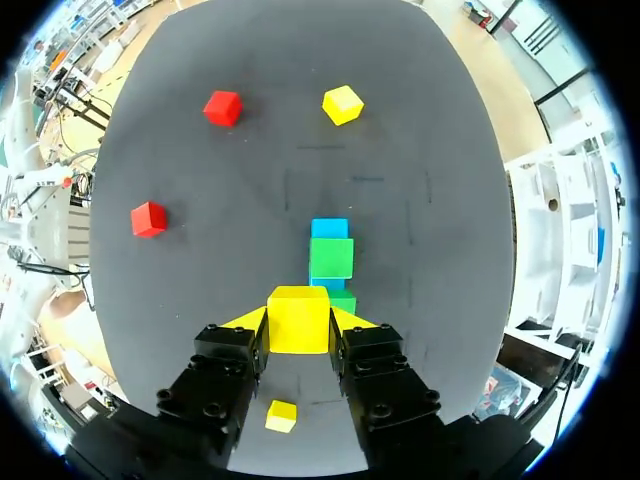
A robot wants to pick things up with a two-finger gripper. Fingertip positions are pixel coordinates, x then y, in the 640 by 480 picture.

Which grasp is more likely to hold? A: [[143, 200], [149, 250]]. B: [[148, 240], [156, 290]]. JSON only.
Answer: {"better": "A", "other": "finger_hits_object"}

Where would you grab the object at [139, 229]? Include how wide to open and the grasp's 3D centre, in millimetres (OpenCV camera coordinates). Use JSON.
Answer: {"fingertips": [[151, 197], [155, 246]], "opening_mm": 60, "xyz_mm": [-180, -14, 200]}

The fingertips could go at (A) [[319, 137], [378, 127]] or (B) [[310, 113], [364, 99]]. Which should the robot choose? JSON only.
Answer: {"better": "B", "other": "misses"}

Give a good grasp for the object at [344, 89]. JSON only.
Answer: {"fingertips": [[312, 113], [369, 106]]}

